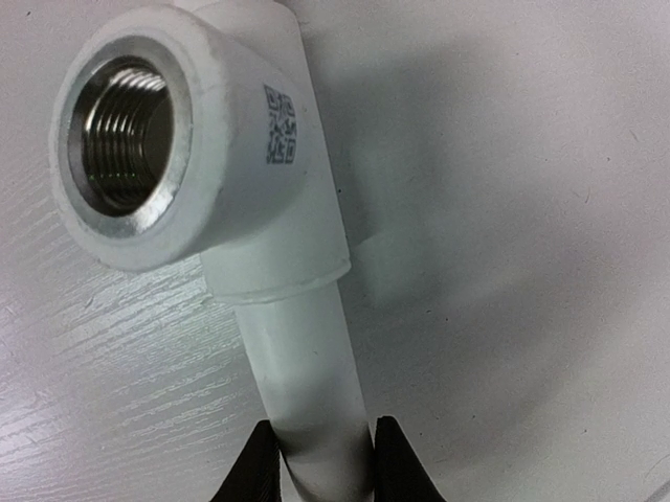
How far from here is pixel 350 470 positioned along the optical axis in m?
0.08

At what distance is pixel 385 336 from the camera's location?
4.21 inches

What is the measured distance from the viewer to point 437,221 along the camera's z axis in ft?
0.34

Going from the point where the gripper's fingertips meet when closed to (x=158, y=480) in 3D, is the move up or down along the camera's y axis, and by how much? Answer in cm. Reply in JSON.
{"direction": "down", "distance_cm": 3.4}

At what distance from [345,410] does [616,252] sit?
0.12 meters

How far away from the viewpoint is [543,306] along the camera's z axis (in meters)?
0.11

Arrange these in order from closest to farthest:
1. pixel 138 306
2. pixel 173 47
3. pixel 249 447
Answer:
pixel 173 47
pixel 249 447
pixel 138 306

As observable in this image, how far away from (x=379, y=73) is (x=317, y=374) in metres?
0.09

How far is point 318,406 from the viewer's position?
79 millimetres

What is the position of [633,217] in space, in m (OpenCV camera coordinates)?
(0.128, -0.015, 0.113)

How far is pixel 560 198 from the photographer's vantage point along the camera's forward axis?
108 mm

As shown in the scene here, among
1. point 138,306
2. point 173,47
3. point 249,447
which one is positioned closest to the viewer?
point 173,47

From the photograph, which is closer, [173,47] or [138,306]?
[173,47]

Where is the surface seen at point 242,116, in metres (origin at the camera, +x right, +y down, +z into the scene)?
(-0.010, -0.017, 0.041)

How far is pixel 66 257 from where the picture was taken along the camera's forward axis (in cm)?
9.4

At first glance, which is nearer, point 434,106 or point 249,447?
point 249,447

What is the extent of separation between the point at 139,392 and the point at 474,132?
13.6 cm

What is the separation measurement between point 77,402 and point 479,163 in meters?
0.16

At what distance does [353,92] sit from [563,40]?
0.09m

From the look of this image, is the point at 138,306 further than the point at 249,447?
Yes

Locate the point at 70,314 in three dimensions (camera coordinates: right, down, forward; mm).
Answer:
(-84, 20, 96)

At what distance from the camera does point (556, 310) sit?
0.11 m

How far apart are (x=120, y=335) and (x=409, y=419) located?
99 millimetres

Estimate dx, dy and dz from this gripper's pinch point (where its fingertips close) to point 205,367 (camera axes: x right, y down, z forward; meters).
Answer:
(-0.039, -0.016, 0.008)

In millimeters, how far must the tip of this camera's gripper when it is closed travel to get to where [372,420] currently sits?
21

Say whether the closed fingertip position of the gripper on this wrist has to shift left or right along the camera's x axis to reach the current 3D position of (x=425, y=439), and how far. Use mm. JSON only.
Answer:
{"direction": "right", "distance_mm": 33}

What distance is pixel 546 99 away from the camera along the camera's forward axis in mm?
103
